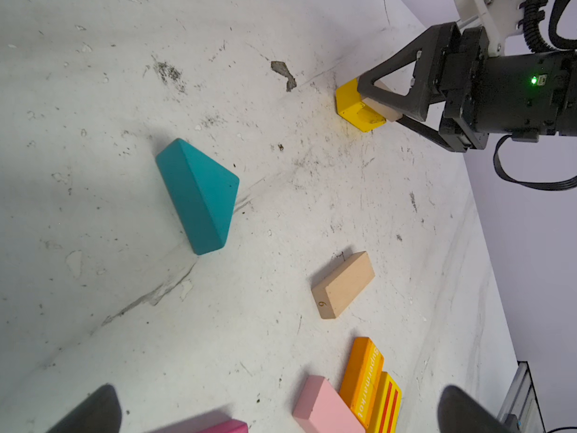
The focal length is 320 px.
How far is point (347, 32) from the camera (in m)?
0.410
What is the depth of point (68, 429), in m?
0.075
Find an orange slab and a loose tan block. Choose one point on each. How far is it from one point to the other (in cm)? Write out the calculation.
Orange slab: at (365, 379), depth ≈ 25.4 cm
Loose tan block: at (341, 285), depth ≈ 26.0 cm
Difference in the image plane ≈ 7.2 cm
Depth difference = 26.0 - 25.4 = 0.6 cm
Straight-line distance = √(difference in the image plane² + depth difference²) = √(7.2² + 0.6²) = 7.2 cm
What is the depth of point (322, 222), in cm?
28.4
